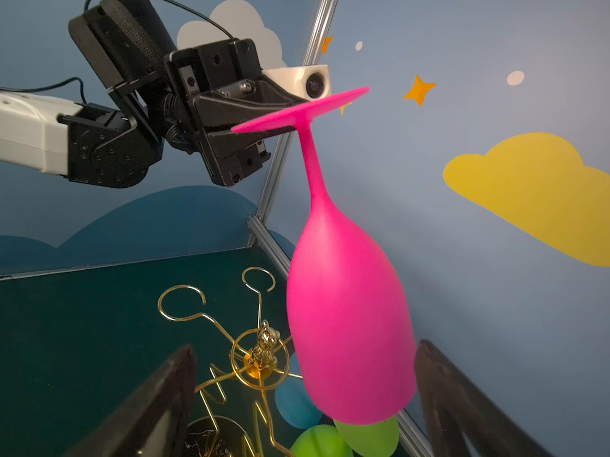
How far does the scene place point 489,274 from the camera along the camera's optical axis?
0.457 m

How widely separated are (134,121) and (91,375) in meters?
0.480

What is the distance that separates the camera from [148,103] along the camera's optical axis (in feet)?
0.743

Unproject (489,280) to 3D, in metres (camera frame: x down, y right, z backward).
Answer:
(0.083, 0.318, -0.459)

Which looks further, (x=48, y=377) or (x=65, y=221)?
(x=65, y=221)

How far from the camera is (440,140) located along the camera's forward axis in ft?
1.613

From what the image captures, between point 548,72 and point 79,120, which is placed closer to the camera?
point 79,120

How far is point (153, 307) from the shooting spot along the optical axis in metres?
0.622

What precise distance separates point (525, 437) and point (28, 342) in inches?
28.25

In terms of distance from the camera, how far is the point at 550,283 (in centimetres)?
40.2

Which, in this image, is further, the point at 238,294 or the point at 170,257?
the point at 170,257

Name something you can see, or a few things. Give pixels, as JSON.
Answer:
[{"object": "inverted pink wine glass", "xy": [346, 336]}]

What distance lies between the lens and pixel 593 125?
349 mm

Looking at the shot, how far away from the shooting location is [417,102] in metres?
0.517

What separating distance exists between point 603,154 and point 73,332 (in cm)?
92.5

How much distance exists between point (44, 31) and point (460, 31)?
2.469 ft

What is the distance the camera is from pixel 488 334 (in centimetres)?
46.8

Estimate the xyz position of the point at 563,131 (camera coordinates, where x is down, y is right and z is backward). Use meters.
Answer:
(-0.131, 0.372, -0.369)
